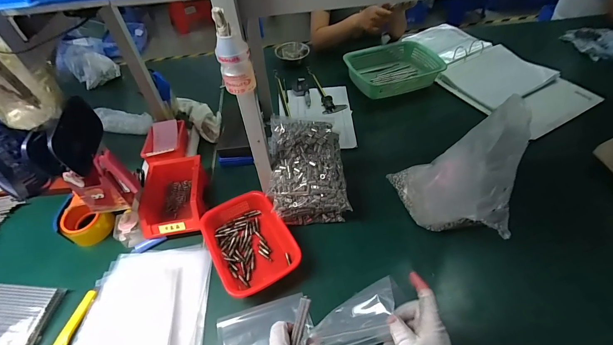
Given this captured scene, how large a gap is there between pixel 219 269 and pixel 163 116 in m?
0.527

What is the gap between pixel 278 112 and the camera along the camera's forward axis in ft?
3.175

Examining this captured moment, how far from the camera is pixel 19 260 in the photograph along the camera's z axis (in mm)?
702

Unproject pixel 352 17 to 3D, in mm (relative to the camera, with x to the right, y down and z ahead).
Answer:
(162, -543, 1068)

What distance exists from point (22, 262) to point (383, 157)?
2.962 feet

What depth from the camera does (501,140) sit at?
51.3cm

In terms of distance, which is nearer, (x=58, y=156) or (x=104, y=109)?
(x=58, y=156)

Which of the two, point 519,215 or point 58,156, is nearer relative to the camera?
point 58,156

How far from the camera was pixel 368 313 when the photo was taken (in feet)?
1.407

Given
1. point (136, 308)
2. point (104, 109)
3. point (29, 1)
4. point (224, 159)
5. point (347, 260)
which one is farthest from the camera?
point (104, 109)

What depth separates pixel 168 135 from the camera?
842 millimetres

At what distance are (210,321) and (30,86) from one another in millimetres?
468

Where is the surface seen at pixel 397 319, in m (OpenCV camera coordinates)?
(0.119, 0.192, 0.398)

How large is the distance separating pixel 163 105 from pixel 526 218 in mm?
1229

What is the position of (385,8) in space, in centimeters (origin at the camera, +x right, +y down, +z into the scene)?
(26.4, -54.5, 101.5)

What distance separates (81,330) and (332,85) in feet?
3.030

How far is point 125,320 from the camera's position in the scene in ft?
1.888

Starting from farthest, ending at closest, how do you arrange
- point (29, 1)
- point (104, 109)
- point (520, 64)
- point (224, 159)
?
point (520, 64)
point (104, 109)
point (224, 159)
point (29, 1)

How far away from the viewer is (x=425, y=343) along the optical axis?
0.365 m

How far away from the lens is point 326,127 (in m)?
0.725

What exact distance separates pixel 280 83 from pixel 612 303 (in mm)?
1181

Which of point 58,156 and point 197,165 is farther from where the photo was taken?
point 197,165

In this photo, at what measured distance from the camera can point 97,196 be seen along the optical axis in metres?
0.562
